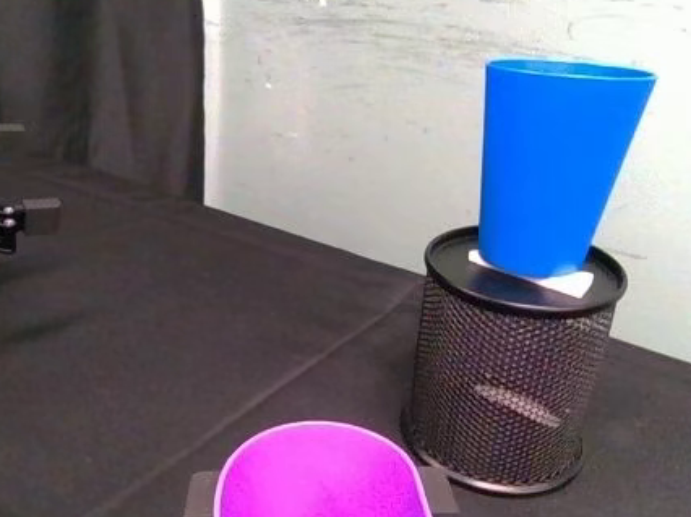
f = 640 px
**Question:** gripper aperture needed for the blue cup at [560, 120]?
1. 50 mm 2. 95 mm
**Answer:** 1

